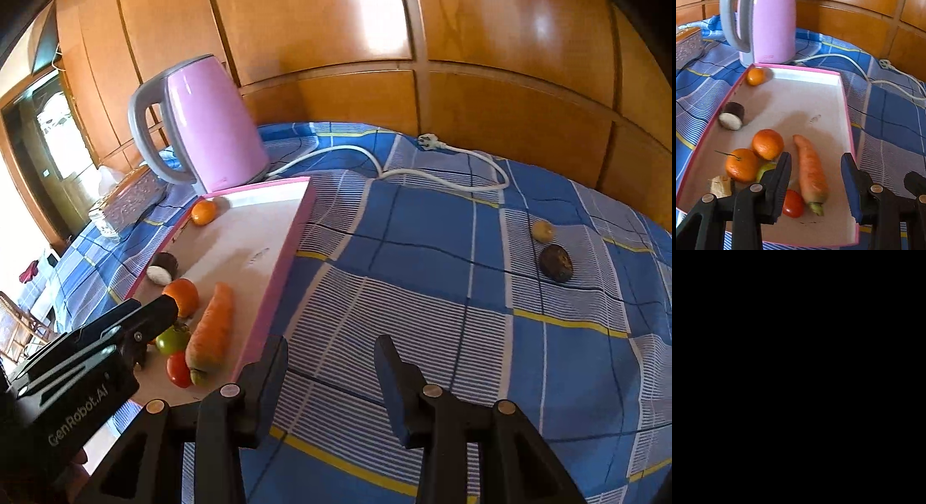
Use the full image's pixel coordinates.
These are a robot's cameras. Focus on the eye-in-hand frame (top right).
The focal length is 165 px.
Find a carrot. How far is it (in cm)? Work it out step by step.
Pixel: (810, 167)
Edge pixels: (798, 177), (823, 172)
Size in the image = √((823 − 798)² + (177 − 172)²) = 25 px
Actual size ≈ 2.7 cm
Depth = focal length × actual size ÷ size in the image = 165 × 2.7 ÷ 25 = 17.8 cm
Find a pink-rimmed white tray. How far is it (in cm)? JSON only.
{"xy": [842, 100], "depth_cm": 26.6}
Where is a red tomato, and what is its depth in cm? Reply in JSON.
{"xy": [793, 204], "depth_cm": 13.8}
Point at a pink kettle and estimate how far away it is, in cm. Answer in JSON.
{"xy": [766, 15], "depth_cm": 26.7}
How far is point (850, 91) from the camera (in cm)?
33.2
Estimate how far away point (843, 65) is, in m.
0.396
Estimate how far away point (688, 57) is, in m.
0.336
